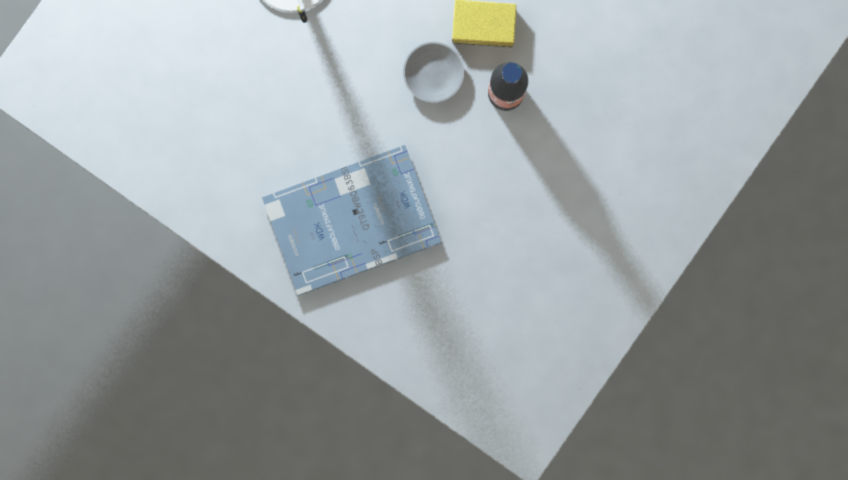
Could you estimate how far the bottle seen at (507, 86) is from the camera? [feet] ~9.9 feet.
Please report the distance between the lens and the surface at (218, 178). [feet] ~10.4 feet.
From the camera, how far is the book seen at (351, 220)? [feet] ~10.3 feet.
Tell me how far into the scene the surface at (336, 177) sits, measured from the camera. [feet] ~10.4 feet.
